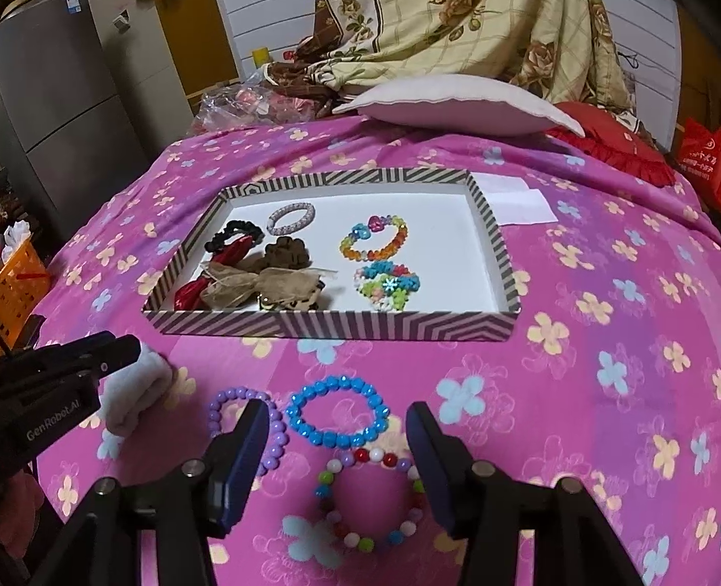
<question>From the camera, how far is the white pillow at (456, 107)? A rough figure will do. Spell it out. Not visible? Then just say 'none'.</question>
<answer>four hundred thirty-nine millimetres</answer>
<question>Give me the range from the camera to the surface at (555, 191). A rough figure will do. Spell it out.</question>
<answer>three hundred eighty-nine millimetres</answer>
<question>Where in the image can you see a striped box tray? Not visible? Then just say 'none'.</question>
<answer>(328, 330)</answer>
